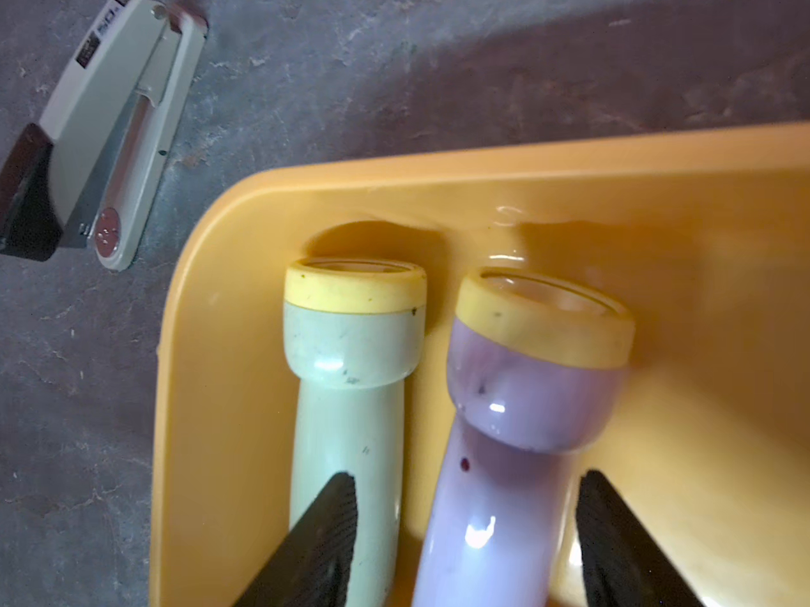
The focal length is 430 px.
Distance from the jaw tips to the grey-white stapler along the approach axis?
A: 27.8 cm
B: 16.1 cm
B
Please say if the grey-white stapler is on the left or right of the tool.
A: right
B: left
B
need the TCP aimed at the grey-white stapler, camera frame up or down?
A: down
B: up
B
